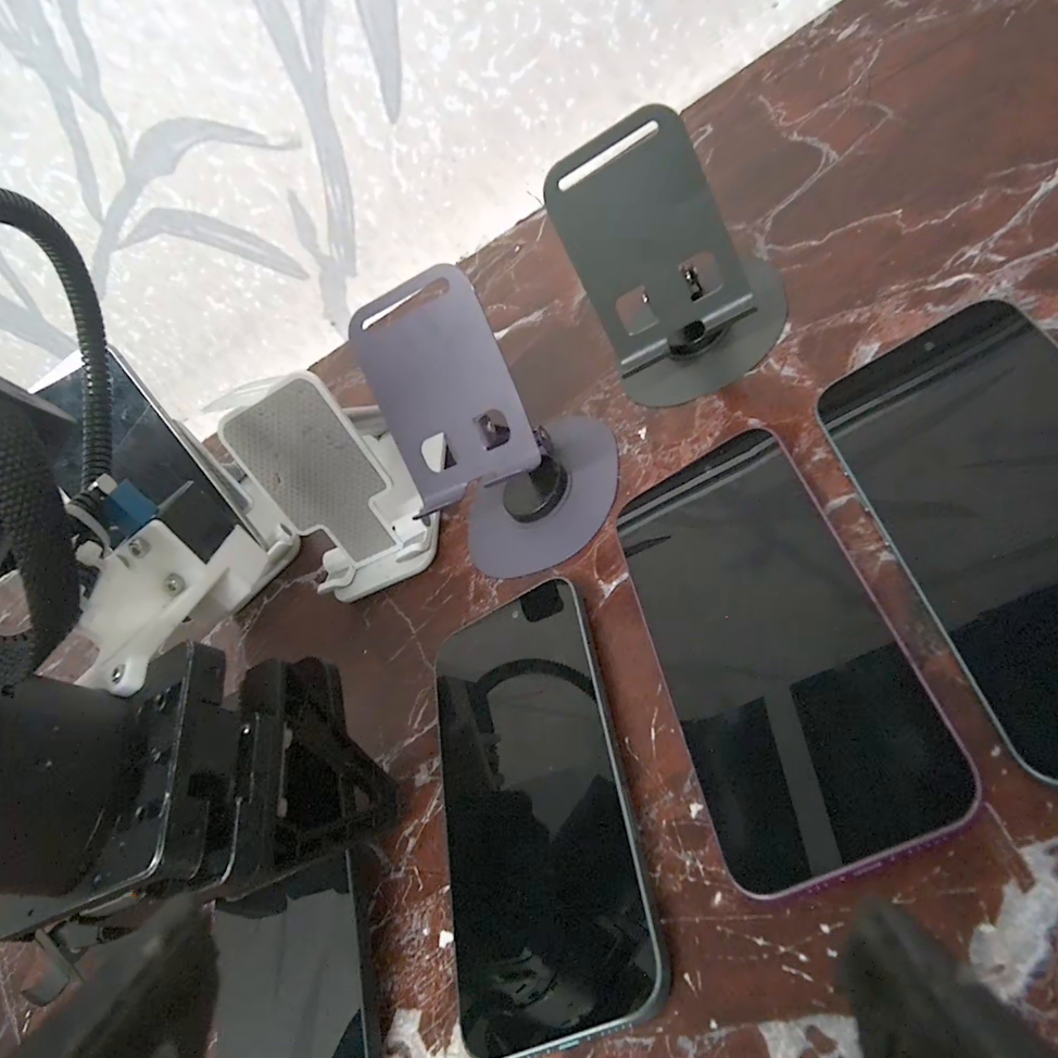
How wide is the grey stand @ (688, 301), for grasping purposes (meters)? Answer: 0.059m
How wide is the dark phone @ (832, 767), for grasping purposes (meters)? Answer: 0.069m
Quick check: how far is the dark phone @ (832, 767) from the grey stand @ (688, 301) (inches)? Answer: 6.9in
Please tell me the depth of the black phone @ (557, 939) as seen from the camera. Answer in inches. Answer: 9.0in
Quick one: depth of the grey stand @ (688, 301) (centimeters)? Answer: 30.0cm
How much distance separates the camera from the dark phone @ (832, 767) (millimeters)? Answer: 208mm
